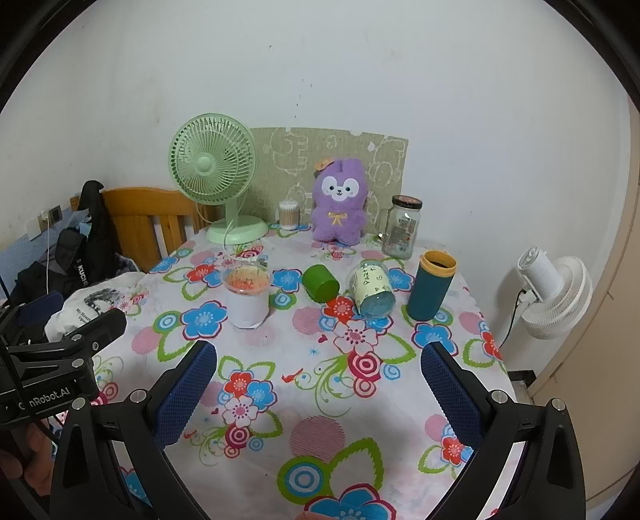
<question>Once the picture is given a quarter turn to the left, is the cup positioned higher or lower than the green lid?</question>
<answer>higher</answer>
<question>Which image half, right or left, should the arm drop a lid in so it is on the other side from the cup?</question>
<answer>left</answer>
